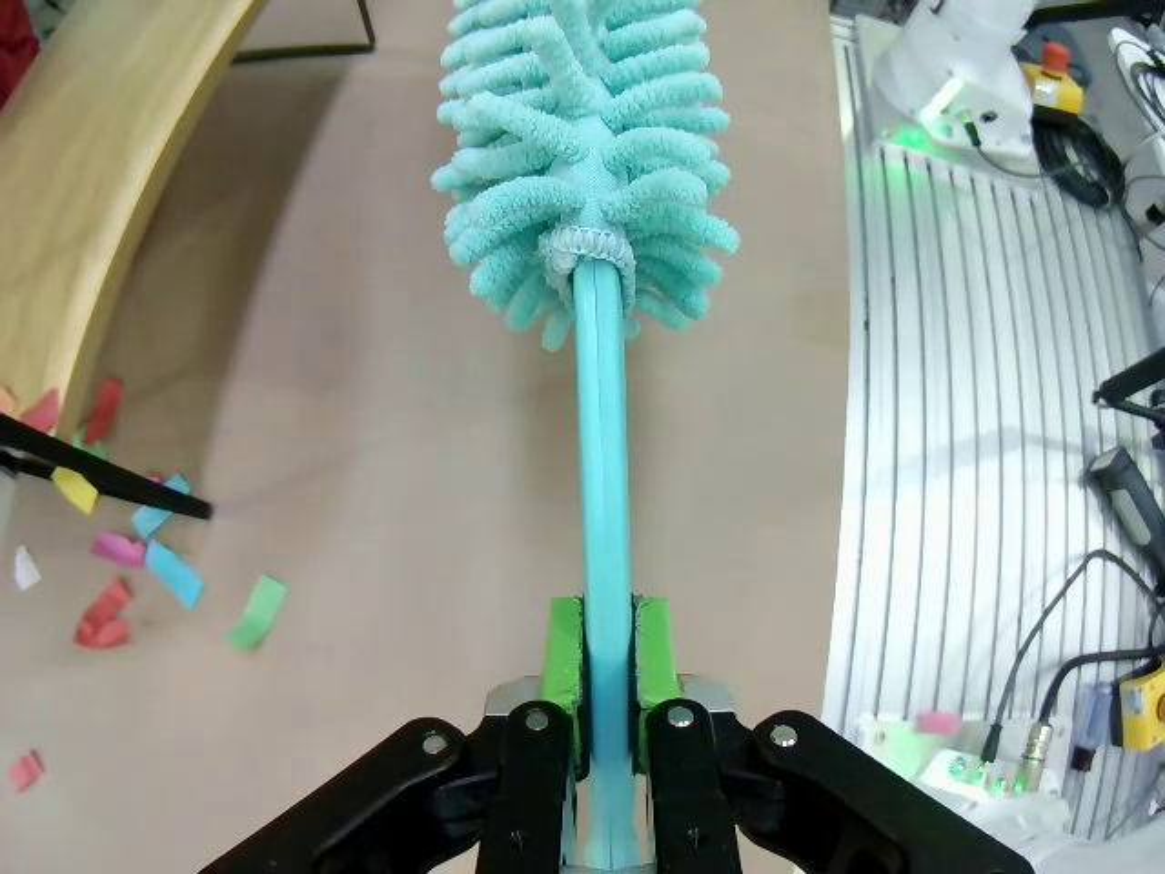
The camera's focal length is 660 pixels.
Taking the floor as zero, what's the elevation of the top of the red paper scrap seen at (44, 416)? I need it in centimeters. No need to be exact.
16
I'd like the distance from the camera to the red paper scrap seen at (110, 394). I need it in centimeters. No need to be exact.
39
